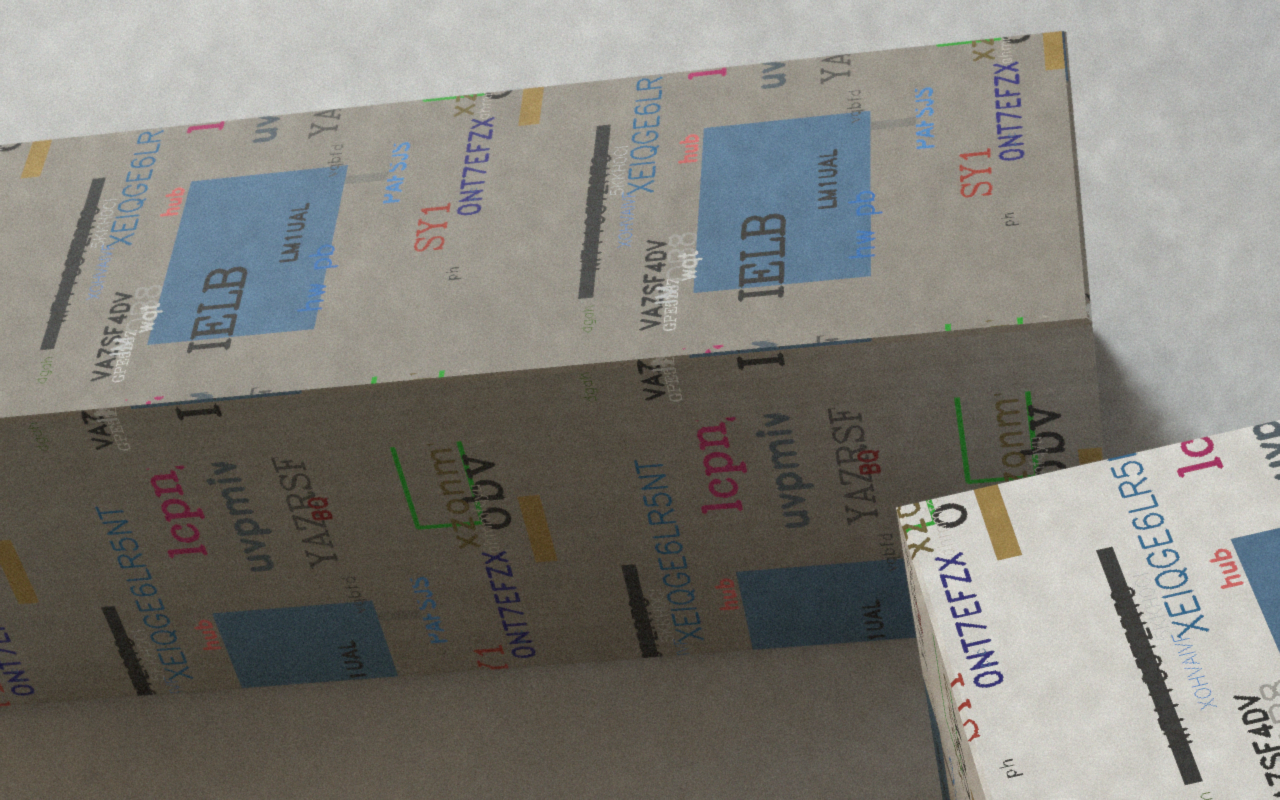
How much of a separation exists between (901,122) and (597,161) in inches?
2.12

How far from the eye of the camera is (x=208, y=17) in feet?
2.277

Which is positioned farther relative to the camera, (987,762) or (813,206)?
(813,206)

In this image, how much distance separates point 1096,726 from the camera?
1.263 feet

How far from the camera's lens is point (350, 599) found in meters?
0.509

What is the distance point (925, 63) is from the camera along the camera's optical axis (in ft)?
1.677

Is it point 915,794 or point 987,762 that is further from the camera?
point 915,794

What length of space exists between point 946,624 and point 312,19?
0.331m

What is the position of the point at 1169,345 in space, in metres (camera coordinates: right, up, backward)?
(0.102, 0.010, -0.552)

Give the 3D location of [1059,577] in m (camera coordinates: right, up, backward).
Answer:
(0.059, -0.025, -0.406)

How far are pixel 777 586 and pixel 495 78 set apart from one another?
196 millimetres

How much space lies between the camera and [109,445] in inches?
19.11

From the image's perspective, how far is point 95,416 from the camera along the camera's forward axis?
481 millimetres

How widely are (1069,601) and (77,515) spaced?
0.185 metres

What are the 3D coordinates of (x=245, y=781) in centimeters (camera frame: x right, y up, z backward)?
(-7.0, -6.8, -51.1)

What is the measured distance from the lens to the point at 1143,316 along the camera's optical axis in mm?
559

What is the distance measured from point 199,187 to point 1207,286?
0.644ft

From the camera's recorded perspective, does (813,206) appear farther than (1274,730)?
Yes

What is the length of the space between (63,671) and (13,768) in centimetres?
2.0

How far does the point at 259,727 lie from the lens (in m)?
0.520

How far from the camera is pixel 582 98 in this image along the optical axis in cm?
52.1
